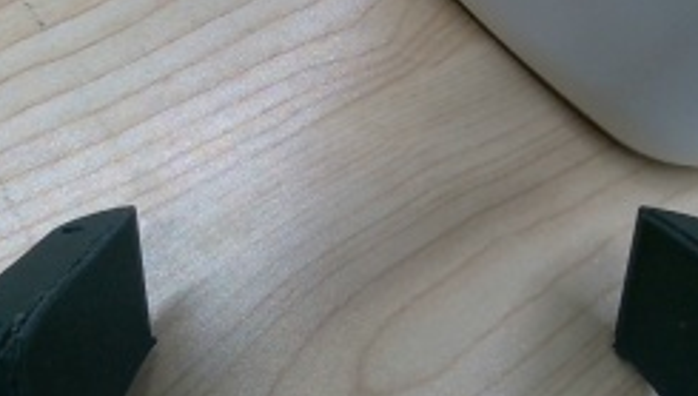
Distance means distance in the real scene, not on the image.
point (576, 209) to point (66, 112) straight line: 10 centimeters.
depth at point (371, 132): 12 centimeters.
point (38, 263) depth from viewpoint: 7 centimeters.
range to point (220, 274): 11 centimeters.
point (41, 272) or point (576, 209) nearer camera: Point (41, 272).
